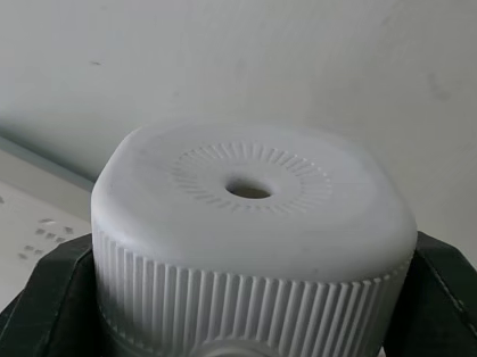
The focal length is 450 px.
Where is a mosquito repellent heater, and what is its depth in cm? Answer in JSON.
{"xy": [251, 262], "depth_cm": 6.4}
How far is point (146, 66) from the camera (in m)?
0.20
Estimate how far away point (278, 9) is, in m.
0.17
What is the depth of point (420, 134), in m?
0.20
